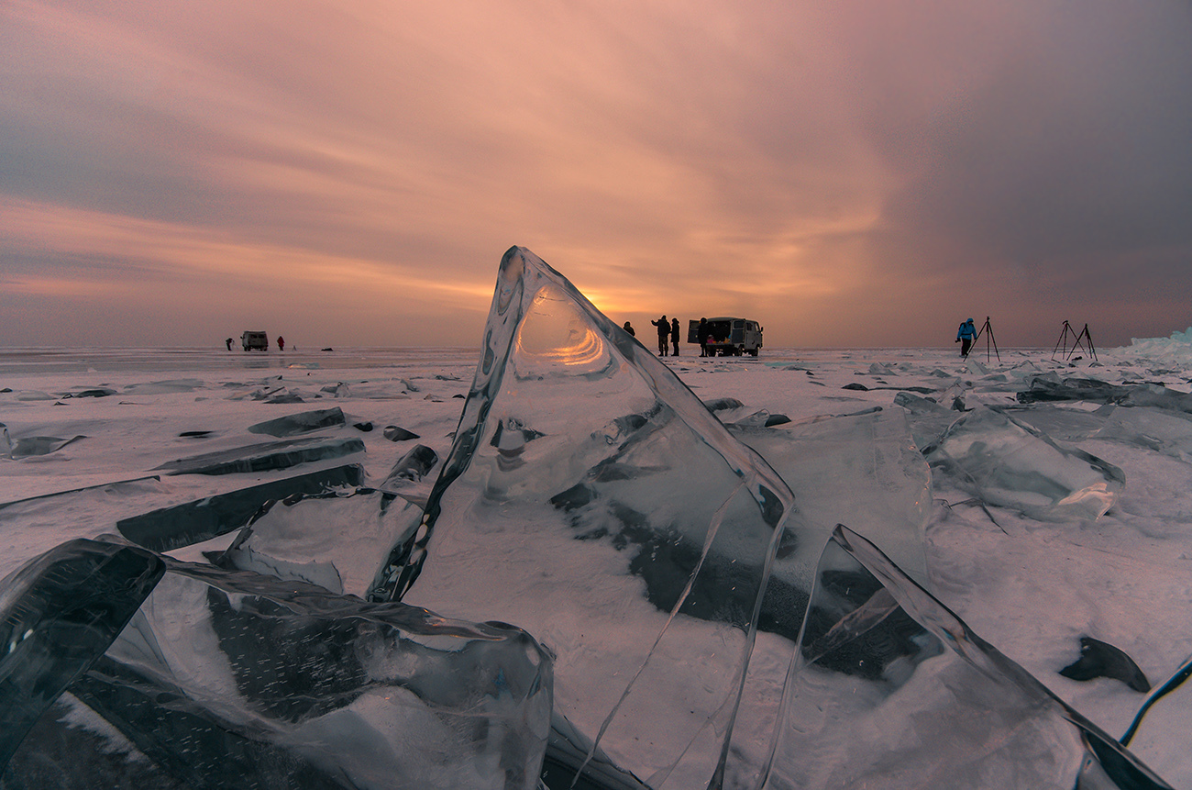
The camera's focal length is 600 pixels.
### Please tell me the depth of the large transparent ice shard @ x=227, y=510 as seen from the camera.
150.5 cm

